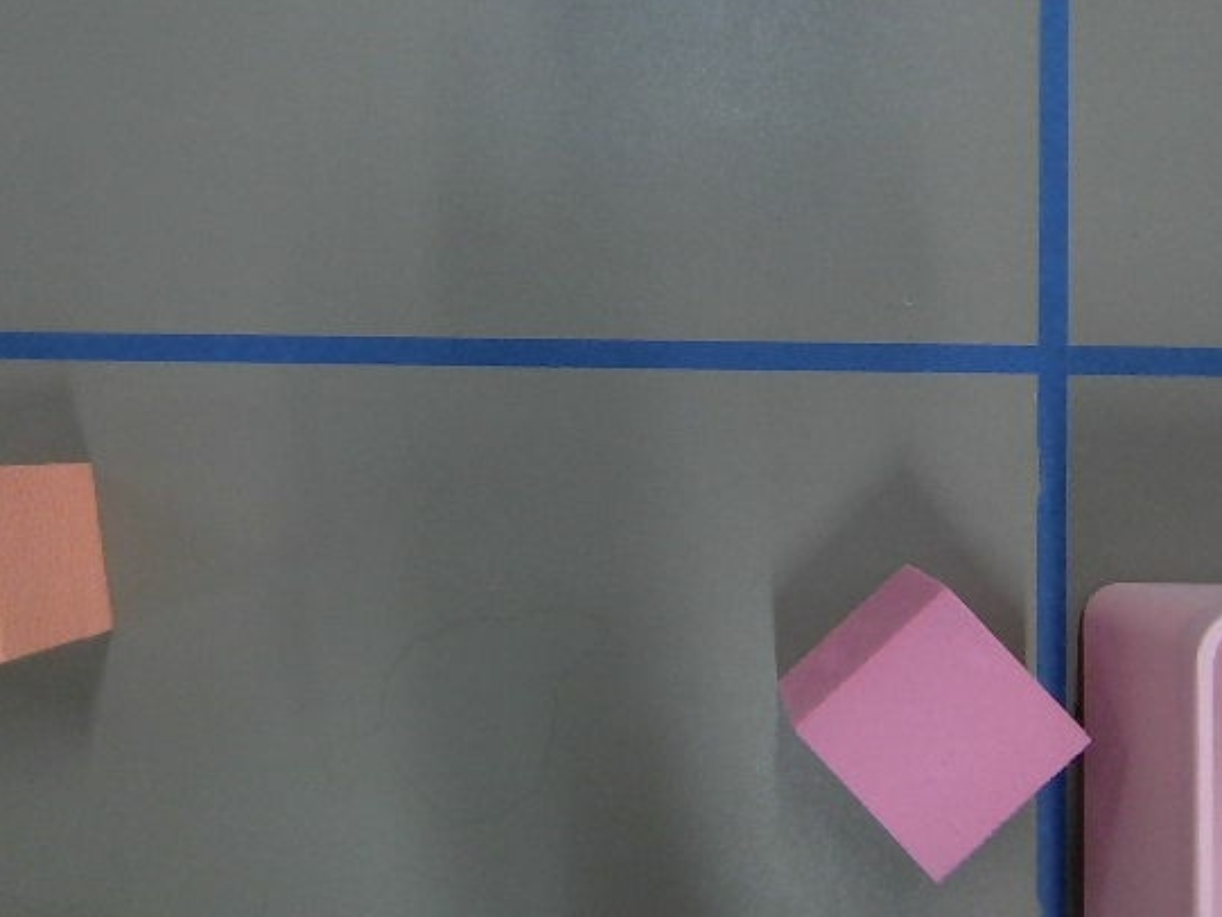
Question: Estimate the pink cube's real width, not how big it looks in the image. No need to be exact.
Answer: about 8 cm

